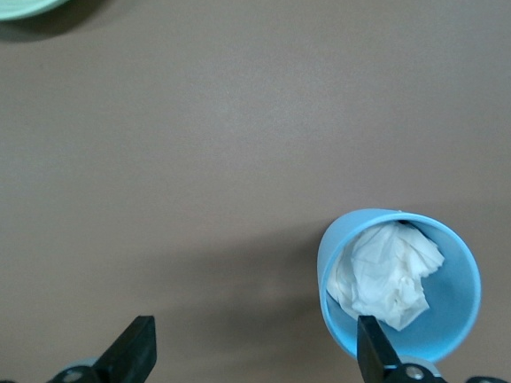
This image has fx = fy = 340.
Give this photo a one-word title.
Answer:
Cup
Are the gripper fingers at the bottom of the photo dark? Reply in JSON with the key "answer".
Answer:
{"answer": "yes"}
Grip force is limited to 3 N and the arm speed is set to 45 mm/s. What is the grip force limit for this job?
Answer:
The grip force limit is 3 N.
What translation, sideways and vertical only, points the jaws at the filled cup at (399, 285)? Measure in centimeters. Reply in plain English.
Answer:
8.2 centimetres right and 0.4 centimetres up in the end effector's frame.
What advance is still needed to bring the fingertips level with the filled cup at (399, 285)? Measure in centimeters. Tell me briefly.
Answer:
The filled cup at (399, 285) is 3.9 centimetres ahead.
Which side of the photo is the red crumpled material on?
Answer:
Right side, but it's white.
